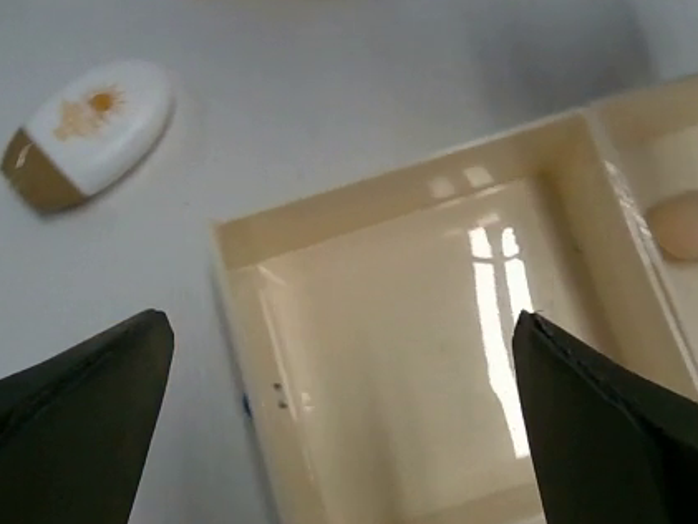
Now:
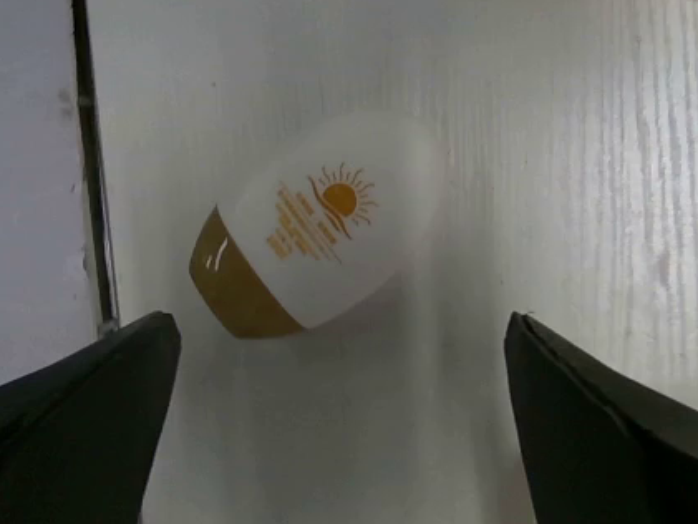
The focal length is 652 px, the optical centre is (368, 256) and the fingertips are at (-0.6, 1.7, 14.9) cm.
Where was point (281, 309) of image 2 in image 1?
[64, 178]
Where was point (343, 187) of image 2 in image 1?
[103, 95]
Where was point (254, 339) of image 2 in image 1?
[48, 210]
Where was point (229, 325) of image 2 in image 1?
[32, 204]
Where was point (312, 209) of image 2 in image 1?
[83, 110]
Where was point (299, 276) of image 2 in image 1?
[74, 150]
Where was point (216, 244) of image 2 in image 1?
[21, 149]
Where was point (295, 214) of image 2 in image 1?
[71, 114]
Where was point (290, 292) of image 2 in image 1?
[70, 165]
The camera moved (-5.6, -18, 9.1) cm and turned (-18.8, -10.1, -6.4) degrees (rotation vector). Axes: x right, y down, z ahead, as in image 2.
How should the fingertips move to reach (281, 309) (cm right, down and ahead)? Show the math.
Match in image 1: (64, 178)
Lens distortion: small
Corrected for the turn = (64, 178) rotated by (18.8, 10.1, 6.4) degrees = (194, -73)
Parallax in y = -73 - 309 = -382 px
Pixels from centre = -73 - 256 = -329 px
Depth = (focal length * move down - pixels from centre * move ahead) / parallax = (652 * (-18) - (-329) * 9.1) / (-382) = (-11736 - (-2993.9)) / (-382) = -8742.1 / (-382) = 22.9 cm
Right of the camera = (x - centre x) * depth / focal length = (281 - 368) * 22.9 / 652 = -3.1 cm
Down from the camera = (y - centre y) * depth / focal length = (309 - 256) * 22.9 / 652 = 1.9 cm
From the fingertips = (right, down, depth) - fingertips = (-3.1, 1.9, 22.9) - (-0.6, 1.7, 14.9) = (-2.5, 0.2, 8.0) cm
Between the fingers? no
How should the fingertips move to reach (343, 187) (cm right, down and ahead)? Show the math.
Match in image 1: (103, 95)
Lens distortion: small
Corrected for the turn = (103, 95) rotated by (18.8, 10.1, 6.4) degrees = (234, -171)
Parallax in y = -171 - 187 = -358 px
Pixels from centre = -171 - 256 = -427 px
Depth = (focal length * move down - pixels from centre * move ahead) / parallax = (652 * (-18) - (-427) * 9.1) / (-358) = (-11736 - (-3885.7)) / (-358) = -7850.3 / (-358) = 21.9 cm
Right of the camera = (x - centre x) * depth / focal length = (343 - 368) * 21.9 / 652 = -0.8 cm
Down from the camera = (y - centre y) * depth / focal length = (187 - 256) * 21.9 / 652 = -2.3 cm
From the fingertips = (right, down, depth) - fingertips = (-0.8, -2.3, 21.9) - (-0.6, 1.7, 14.9) = (-0.2, -4.0, 7.0) cm
Between the fingers? no
